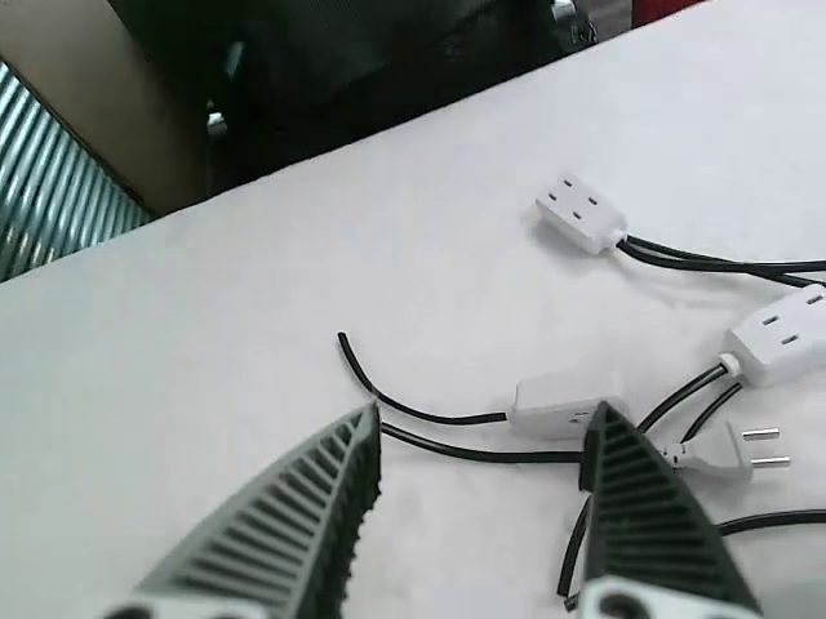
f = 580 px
the white connector near [572, 205] measured length: 5.1 centimetres
the white connector near [572, 205] grip opening: 2.9 centimetres
